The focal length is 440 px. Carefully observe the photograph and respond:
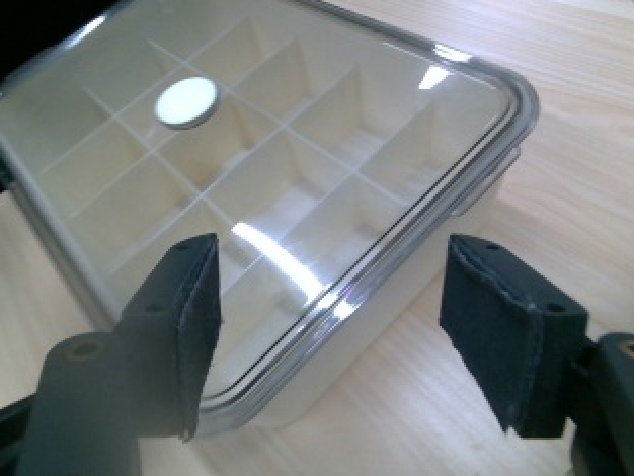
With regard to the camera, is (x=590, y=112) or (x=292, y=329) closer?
(x=292, y=329)

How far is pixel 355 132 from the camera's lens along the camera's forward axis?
303mm

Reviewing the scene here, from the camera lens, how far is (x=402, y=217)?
0.568 feet

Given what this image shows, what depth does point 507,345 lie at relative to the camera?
7.8 centimetres

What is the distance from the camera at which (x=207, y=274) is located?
88mm

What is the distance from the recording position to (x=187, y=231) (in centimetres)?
24.4

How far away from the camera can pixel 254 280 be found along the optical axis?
8.43 inches

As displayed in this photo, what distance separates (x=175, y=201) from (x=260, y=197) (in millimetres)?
59

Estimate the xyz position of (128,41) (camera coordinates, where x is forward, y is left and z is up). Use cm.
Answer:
(32.9, 14.5, 15.2)

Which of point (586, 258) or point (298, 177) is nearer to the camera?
point (586, 258)

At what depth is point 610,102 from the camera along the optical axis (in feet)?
0.914

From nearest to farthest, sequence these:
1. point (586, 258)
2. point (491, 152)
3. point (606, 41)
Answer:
point (491, 152) → point (586, 258) → point (606, 41)

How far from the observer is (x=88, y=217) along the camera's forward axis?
262mm

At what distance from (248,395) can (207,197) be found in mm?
126

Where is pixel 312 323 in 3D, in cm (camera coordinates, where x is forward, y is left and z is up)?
(15.9, 0.2, -3.1)

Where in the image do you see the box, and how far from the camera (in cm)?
(270, 169), 26.9 cm

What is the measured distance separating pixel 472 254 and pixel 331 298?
0.255ft

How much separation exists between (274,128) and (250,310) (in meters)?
0.113
